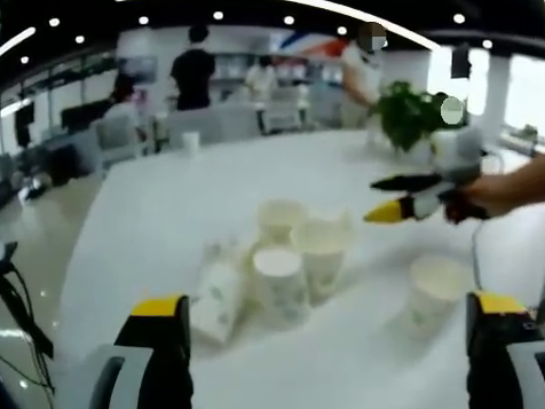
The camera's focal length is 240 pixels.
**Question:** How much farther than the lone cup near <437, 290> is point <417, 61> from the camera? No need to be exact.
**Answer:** About 4440 mm.

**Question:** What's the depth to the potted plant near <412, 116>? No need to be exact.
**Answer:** About 665 mm.

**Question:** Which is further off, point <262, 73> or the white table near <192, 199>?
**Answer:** Point <262, 73>.

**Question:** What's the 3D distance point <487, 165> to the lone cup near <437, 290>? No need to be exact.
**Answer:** About 1064 mm.

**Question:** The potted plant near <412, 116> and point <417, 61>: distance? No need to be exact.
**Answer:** About 6058 mm.

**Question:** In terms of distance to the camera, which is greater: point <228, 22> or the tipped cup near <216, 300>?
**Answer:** Point <228, 22>.

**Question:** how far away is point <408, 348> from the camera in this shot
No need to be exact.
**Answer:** About 210 mm.

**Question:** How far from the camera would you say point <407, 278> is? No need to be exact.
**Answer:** About 311 mm.

